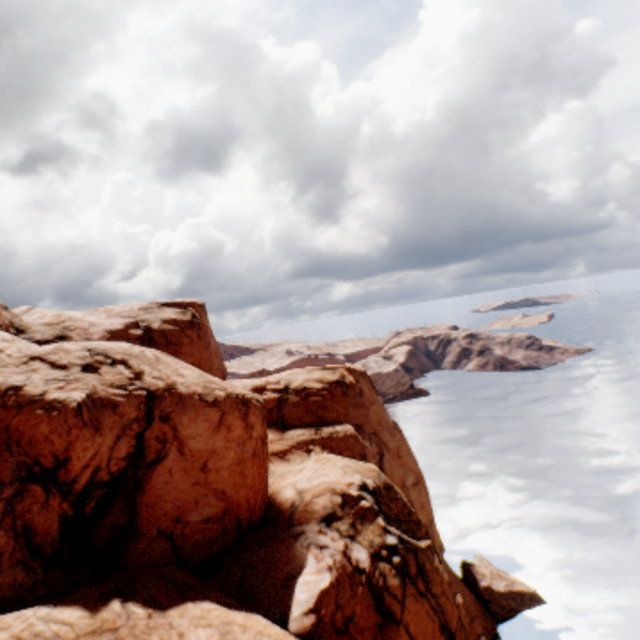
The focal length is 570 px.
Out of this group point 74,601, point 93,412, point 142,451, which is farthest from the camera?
point 142,451

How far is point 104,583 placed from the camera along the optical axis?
22.4 meters

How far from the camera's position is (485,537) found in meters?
60.8

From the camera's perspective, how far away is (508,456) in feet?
275

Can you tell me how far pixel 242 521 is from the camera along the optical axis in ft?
107

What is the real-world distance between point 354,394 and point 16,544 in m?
36.2

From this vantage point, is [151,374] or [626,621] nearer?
[151,374]

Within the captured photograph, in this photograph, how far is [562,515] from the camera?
63.7 m

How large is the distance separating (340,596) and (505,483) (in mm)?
52101

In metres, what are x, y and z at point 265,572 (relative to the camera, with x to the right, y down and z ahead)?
(-2.98, 12.92, 29.49)

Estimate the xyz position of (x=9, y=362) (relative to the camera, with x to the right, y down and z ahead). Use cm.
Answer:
(-1635, 229, 2825)

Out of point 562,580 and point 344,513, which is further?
point 562,580

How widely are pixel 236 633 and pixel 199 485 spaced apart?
983cm

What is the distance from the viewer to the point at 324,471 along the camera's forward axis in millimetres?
36713

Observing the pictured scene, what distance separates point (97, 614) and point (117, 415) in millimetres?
9604

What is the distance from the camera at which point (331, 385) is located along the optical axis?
54337mm

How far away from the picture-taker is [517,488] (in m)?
72.2

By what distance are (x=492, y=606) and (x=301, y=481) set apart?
21142mm

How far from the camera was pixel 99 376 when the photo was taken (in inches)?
1154

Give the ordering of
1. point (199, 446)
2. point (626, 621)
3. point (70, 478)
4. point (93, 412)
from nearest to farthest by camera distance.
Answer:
point (70, 478) → point (93, 412) → point (199, 446) → point (626, 621)

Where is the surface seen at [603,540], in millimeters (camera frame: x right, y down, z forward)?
(25505, 20376, 57437)

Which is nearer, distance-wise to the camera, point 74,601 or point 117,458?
point 74,601

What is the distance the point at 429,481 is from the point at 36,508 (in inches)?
2422
